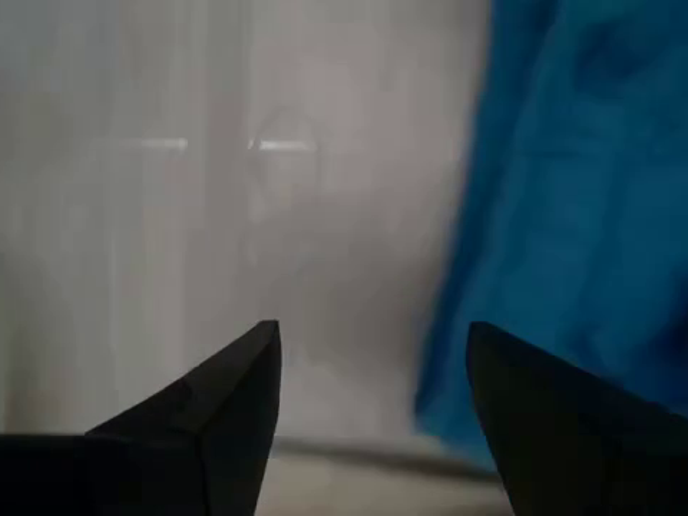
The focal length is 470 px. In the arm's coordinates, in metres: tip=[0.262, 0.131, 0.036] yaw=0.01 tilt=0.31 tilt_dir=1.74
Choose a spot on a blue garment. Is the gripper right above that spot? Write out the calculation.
Blue garment: at (619, 244)
Going straight down, the gripper lands at: (365, 307)
Gap right in the image ≈ 0.084 m
Gap up in the image ≈ 0.021 m
Image right, in the arm's axes = (cos(yaw), sin(yaw)) = (cos(0.01), sin(0.01)) = (1.000, 0.010)
Image up, in the arm's axes = (-sin(yaw), cos(yaw)) = (-0.010, 1.000)
Move = gap right × image right + gap up × image up = 0.084 × (1.000, 0.010) + 0.021 × (-0.010, 1.000) = (0.084, 0.022) m
New position = tip + move = (0.262, 0.131) + (0.084, 0.022) = (0.346, 0.153) m
Length of the move = √(0.084² + 0.022²) = 0.087 m
Lined up (within 0.02 m)? 0.087 ≥ 0.02, so no
